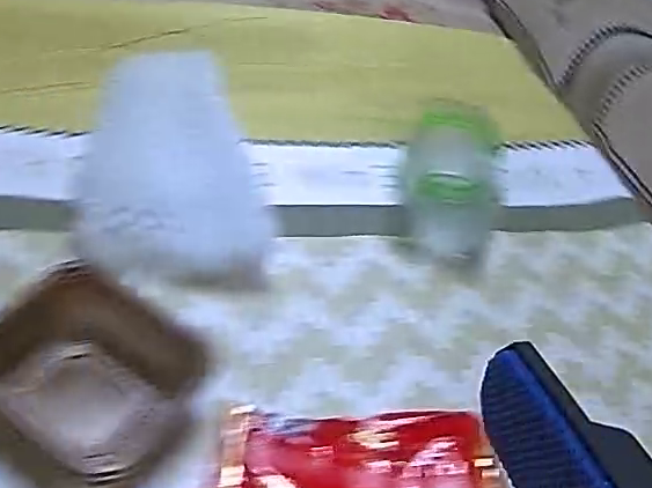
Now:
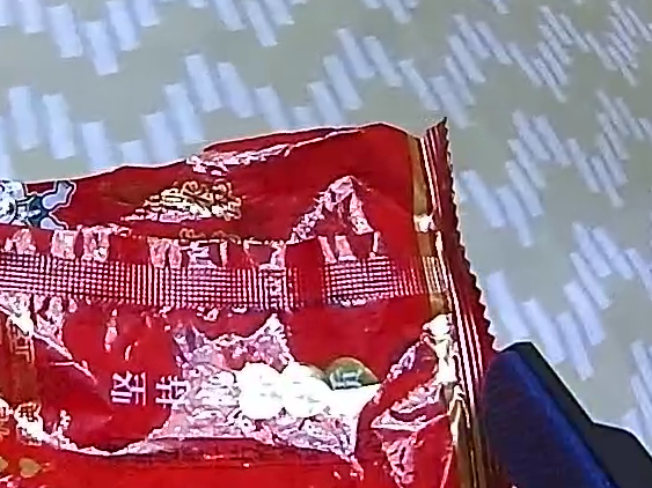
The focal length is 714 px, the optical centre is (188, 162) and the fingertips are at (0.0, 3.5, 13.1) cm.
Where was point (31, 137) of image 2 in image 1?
[320, 387]
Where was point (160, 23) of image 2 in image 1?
[386, 330]
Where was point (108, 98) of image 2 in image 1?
[361, 370]
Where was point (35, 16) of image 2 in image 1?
[319, 319]
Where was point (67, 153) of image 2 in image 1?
[340, 397]
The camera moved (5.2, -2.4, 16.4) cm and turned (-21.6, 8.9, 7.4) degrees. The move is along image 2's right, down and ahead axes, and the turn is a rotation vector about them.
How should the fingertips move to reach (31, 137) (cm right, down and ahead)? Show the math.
Same point in image 1: (320, 387)
Lens distortion: too large to triangulate
Estimated depth ≈ 14.2 cm
Right of the camera = (x - centre x) * depth / focal length = (31 - 188) * 14.2 / 714 = -3.1 cm
Down from the camera = (y - centre y) * depth / focal length = (137 - 162) * 14.2 / 714 = -0.5 cm
From the fingertips = (right, down, depth) - fingertips = (-3.1, -0.5, 14.2) - (0.0, 3.5, 13.1) = (-3.1, -4.0, 1.1) cm
Between the fingers? no
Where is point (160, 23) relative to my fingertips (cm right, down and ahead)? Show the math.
Same point in image 1: (386, 330)
Lens distortion: too large to triangulate
Estimated depth ≈ 16.5 cm
Right of the camera = (x - centre x) * depth / focal length = (160 - 188) * 16.5 / 714 = -0.6 cm
Down from the camera = (y - centre y) * depth / focal length = (23 - 162) * 16.5 / 714 = -3.2 cm
From the fingertips = (right, down, depth) - fingertips = (-0.6, -3.2, 16.5) - (0.0, 3.5, 13.1) = (-0.6, -6.7, 3.4) cm
Between the fingers? no
